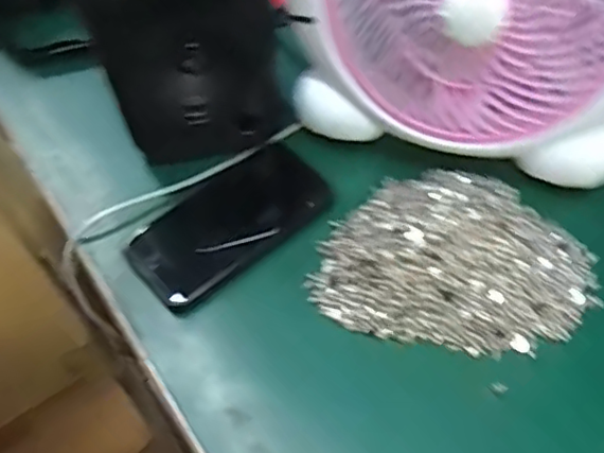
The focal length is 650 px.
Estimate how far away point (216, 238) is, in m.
0.47
